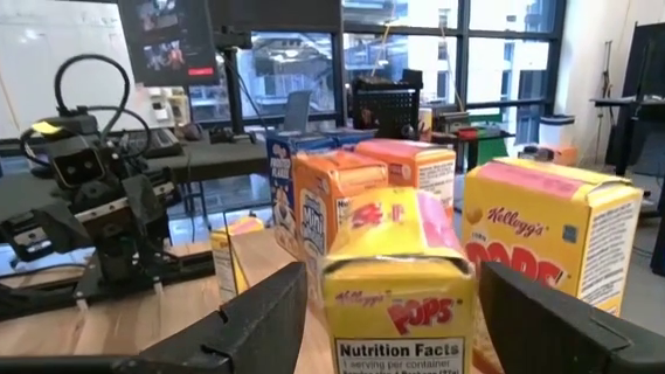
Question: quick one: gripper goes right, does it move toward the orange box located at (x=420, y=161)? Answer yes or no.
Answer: Yes.

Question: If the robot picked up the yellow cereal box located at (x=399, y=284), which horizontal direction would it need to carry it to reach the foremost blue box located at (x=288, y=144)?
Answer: Left.

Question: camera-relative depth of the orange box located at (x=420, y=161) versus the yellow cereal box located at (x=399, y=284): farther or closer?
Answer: Farther.

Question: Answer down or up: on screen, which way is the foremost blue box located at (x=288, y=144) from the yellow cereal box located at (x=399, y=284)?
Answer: Up.

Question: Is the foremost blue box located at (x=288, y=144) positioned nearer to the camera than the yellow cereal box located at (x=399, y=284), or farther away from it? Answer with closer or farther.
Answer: Farther.

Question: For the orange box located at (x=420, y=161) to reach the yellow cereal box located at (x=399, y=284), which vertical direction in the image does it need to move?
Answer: Down.

